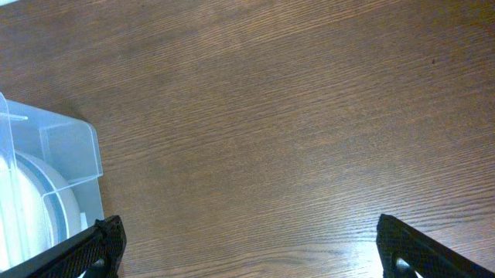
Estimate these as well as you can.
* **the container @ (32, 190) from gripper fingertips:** 26 cm
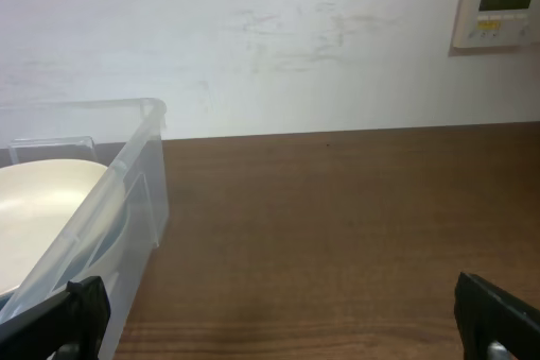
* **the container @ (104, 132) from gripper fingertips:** 37 cm
